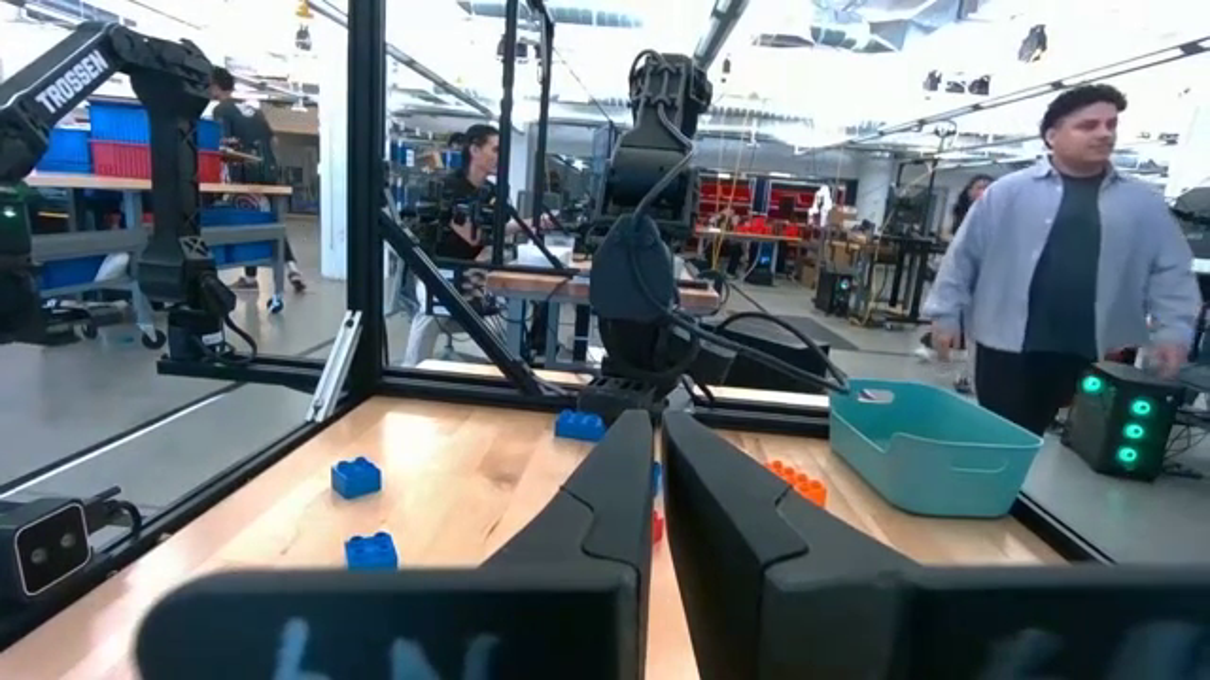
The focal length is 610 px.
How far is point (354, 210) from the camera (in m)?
0.755
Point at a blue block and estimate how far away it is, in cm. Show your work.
Pixel: (354, 473)
Endpoints: (331, 483), (379, 472)
Apparent size = √((379 − 331)² + (483 − 472)²) = 49 px
True size ≈ 4.2 cm
Depth = focal length × true size ÷ apparent size = 610 × 4.2 ÷ 49 = 52.3 cm
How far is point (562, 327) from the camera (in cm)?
255.0
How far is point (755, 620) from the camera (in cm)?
6.7
